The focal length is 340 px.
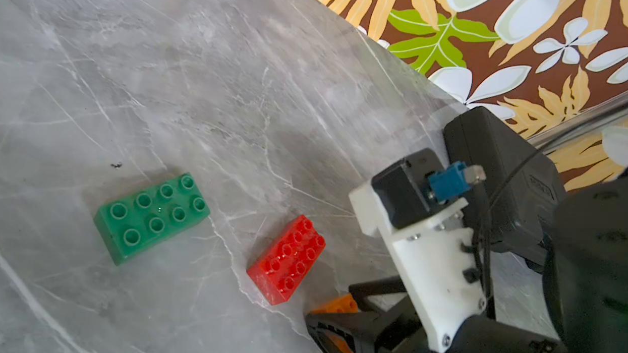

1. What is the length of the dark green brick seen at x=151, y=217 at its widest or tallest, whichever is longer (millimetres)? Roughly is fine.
66
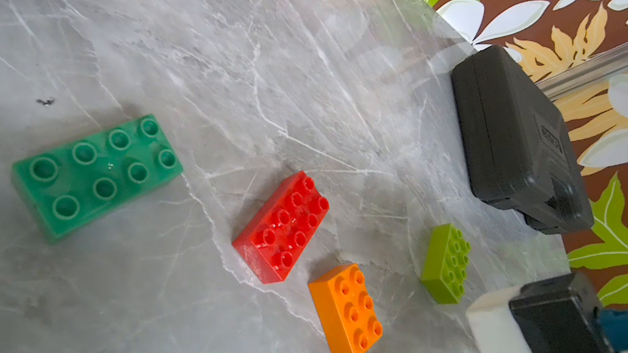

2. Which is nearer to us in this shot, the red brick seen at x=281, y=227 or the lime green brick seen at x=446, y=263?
red brick
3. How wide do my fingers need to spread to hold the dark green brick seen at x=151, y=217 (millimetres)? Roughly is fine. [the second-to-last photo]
32
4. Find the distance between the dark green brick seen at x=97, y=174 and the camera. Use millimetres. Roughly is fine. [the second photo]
147
